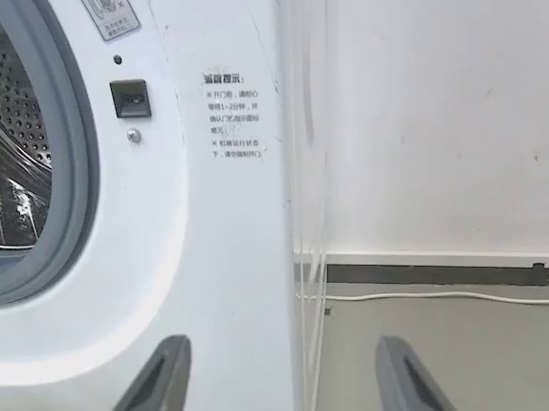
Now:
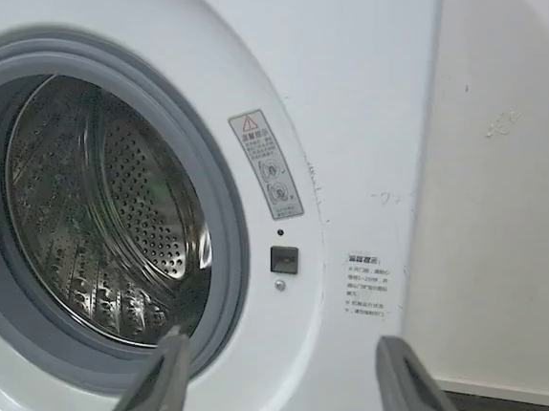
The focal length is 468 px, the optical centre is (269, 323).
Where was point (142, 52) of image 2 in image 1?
out of view
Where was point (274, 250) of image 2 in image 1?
[116, 88]
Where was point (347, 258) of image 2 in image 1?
[203, 80]
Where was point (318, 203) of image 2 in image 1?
[150, 1]
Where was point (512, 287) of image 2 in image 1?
[438, 142]
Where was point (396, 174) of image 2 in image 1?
out of view
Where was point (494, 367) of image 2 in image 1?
[425, 234]
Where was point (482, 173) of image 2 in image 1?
[397, 7]
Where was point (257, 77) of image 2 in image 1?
out of view
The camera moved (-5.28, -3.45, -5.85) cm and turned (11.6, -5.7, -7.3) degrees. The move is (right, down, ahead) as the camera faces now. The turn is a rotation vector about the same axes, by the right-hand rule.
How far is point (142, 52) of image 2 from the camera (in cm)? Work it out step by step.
Match in image 1: out of view, so can't triangulate
Depth ≈ 34.4 cm
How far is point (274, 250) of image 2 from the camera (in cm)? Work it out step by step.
Match in image 1: (116, 88)
Lens distortion: small
With the camera's turn undone = (116, 88) rotated by (-11.6, 5.7, 7.3) degrees = (198, 188)
Parallax in x = 198 − 274 = -76 px
Pixels from centre = 198 − 269 = -71 px
Depth = (focal length × move right − pixels from centre × move ahead) ÷ parallax = (468 × (-5.28) − (-71) × (-5.85)) ÷ (-76) = (-2471.04 − 415.35) ÷ (-76) = -2886.39 ÷ (-76) = 38.0 cm
